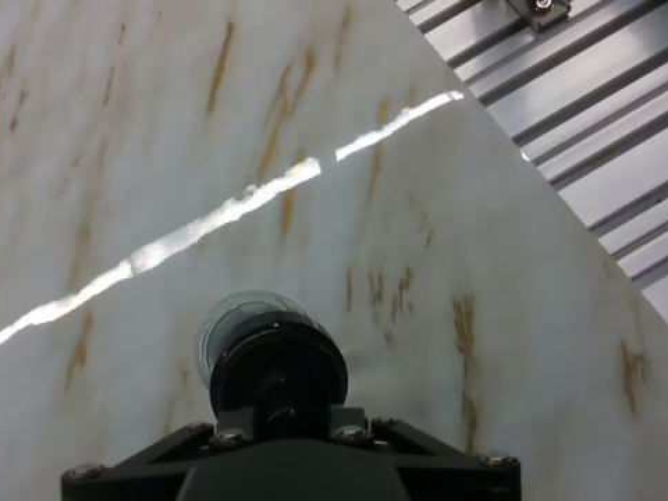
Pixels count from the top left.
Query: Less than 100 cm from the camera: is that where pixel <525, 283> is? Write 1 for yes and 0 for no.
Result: 1
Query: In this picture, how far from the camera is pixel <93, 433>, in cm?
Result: That's 41.4 cm.
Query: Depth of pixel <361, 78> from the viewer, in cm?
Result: Its depth is about 47.4 cm.
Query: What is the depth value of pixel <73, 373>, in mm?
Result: Somewhere near 431 mm.
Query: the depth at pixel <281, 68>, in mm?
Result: It's roughly 489 mm from the lens.
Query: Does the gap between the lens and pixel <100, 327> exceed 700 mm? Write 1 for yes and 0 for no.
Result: 0
